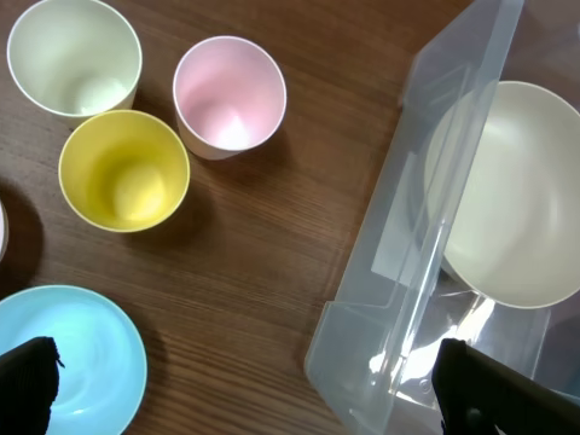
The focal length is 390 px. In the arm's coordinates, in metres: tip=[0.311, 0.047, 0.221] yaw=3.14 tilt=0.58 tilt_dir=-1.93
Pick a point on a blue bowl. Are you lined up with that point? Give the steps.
Blue bowl: pixel (67, 313)
Spot straight below the gripper: (182, 282)
Error right in the picture ≈ -0.087 m
Error up in the picture ≈ -0.023 m
Picture right, in the arm's axes = (cos(yaw), sin(yaw)) = (cos(3.14), sin(3.14)) = (-1.000, 0.002)
Picture up, in the arm's axes = (-sin(yaw), cos(yaw)) = (-0.002, -1.000)
Move = error right × picture right + error up × picture up = -0.087 × (-1.000, 0.002) + (-0.023) × (-0.002, -1.000) = (0.087, 0.023) m
Target = tip + move = (0.311, 0.047) + (0.087, 0.023) = (0.398, 0.070) m
Distance to move = √(0.087² + 0.023²) = 0.090 m
Lined up (within 0.02 m)? 0.090 ≥ 0.02, so no
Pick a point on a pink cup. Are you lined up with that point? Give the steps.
Pink cup: pixel (227, 83)
Spot straight below the gripper: (182, 282)
Error right in the picture ≈ 0.030 m
Error up in the picture ≈ 0.159 m
Picture right, in the arm's axes = (cos(yaw), sin(yaw)) = (cos(3.14), sin(3.14)) = (-1.000, 0.002)
Picture up, in the arm's axes = (-sin(yaw), cos(yaw)) = (-0.002, -1.000)
Move = error right × picture right + error up × picture up = 0.030 × (-1.000, 0.002) + 0.159 × (-0.002, -1.000) = (-0.030, -0.159) m
Target = tip + move = (0.311, 0.047) + (-0.030, -0.159) = (0.281, -0.112) m
Distance to move = √((-0.030)² + (-0.159)²) = 0.162 m
Lined up (within 0.02 m)? 0.162 ≥ 0.02, so no
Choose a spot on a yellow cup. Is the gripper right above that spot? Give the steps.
Yellow cup: pixel (122, 157)
Spot straight below the gripper: (182, 282)
Error right in the picture ≈ -0.050 m
Error up in the picture ≈ 0.098 m
Picture right, in the arm's axes = (cos(yaw), sin(yaw)) = (cos(3.14), sin(3.14)) = (-1.000, 0.002)
Picture up, in the arm's axes = (-sin(yaw), cos(yaw)) = (-0.002, -1.000)
Move = error right × picture right + error up × picture up = -0.050 × (-1.000, 0.002) + 0.098 × (-0.002, -1.000) = (0.050, -0.098) m
Target = tip + move = (0.311, 0.047) + (0.050, -0.098) = (0.361, -0.051) m
Distance to move = √(0.050² + (-0.098)²) = 0.110 m
Lined up (within 0.02 m)? 0.110 ≥ 0.02, so no
